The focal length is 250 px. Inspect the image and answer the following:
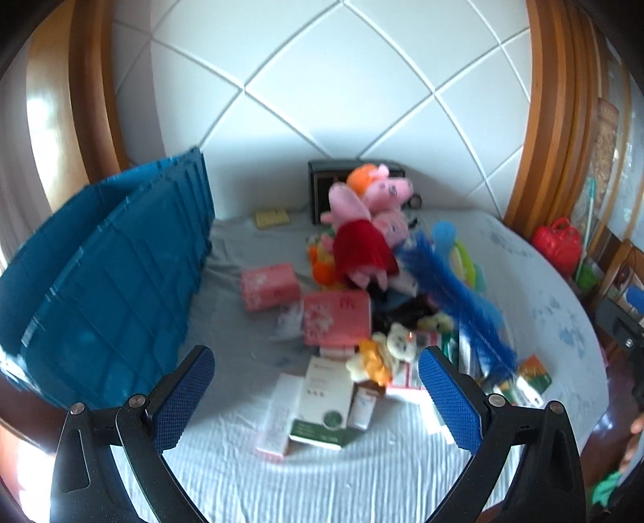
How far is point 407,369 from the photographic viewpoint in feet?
1.150

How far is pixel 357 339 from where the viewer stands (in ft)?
1.258

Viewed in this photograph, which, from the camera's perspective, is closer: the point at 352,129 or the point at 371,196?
the point at 371,196

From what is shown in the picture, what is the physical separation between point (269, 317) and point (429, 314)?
1.033 feet

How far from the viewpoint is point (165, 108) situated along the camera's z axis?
1.796 feet

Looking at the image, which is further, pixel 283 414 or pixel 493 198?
pixel 493 198

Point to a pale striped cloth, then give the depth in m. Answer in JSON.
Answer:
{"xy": [282, 483], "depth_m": 0.262}

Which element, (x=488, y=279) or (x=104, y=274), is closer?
(x=104, y=274)

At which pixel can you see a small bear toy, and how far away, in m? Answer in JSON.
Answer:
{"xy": [399, 342], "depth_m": 0.343}

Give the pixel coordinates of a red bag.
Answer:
(558, 241)

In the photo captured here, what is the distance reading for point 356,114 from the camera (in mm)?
647

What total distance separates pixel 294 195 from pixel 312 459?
76.0 centimetres

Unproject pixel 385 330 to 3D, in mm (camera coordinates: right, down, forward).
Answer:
(108, 89, 376)

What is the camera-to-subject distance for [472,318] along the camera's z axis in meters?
0.357

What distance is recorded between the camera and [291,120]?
0.650 meters

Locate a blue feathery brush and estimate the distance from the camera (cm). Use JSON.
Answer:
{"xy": [455, 298], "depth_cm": 37.9}

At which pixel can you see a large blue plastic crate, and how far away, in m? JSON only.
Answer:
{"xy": [105, 282], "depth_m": 0.190}

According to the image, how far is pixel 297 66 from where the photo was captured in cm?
53.2

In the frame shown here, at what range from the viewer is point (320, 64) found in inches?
20.90

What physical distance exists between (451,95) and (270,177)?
2.284 feet

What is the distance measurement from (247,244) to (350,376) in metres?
0.488

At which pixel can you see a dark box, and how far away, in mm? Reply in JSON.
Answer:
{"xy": [326, 177], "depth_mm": 657}

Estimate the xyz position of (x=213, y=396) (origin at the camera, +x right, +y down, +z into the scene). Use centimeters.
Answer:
(-18.0, 21.3, 36.7)
